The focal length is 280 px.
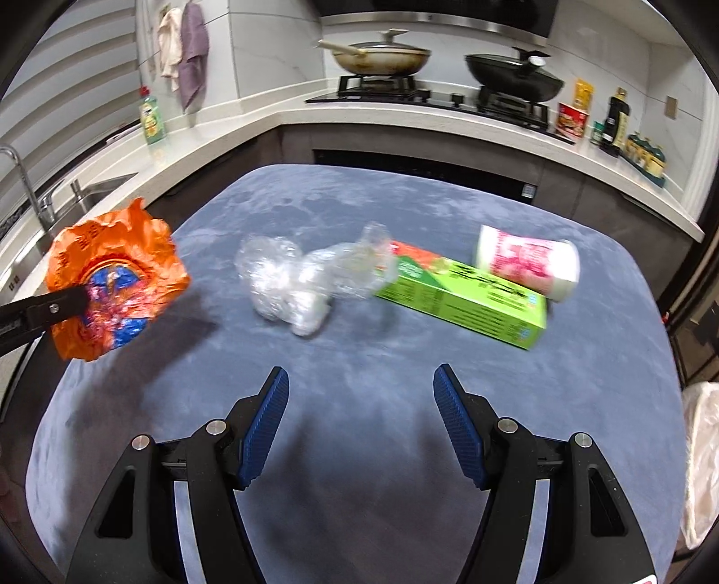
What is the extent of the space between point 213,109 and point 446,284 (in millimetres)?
863

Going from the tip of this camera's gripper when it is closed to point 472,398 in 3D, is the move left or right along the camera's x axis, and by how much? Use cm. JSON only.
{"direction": "right", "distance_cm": 3.9}

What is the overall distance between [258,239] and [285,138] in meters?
0.612

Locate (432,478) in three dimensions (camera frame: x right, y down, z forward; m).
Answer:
(0.043, 0.105, 0.138)

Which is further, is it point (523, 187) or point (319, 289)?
point (523, 187)

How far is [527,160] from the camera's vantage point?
49.9 centimetres

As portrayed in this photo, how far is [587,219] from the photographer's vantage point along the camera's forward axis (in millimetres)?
523

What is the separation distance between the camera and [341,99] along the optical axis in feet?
2.026

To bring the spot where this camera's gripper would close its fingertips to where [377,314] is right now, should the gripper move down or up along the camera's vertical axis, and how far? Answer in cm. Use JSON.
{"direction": "up", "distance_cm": 2.7}

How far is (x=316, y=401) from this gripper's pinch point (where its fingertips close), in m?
0.060

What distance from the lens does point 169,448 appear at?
66 millimetres

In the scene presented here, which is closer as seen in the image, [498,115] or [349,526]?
[349,526]

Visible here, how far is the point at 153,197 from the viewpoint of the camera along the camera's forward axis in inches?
13.88

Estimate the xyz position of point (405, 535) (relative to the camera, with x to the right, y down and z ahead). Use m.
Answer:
(0.025, 0.132, 0.115)

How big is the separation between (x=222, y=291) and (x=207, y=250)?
0.265 ft

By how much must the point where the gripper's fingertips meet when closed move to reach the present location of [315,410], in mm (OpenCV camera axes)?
(-30, 33, 40)

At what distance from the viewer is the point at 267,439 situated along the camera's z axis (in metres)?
0.086

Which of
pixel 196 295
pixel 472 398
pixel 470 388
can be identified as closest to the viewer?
pixel 472 398

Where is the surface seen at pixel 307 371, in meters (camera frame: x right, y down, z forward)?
(-0.037, 0.048, 0.188)

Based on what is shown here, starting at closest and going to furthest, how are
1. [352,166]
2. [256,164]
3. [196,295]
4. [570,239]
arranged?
[196,295], [570,239], [256,164], [352,166]

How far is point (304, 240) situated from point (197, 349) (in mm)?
155

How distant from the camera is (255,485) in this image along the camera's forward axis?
134 mm

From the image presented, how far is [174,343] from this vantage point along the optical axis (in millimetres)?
199

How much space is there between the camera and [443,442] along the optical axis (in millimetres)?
153

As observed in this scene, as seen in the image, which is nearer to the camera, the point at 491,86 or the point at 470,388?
the point at 470,388

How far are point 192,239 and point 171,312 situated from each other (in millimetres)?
122

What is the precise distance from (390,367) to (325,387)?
0.046 meters
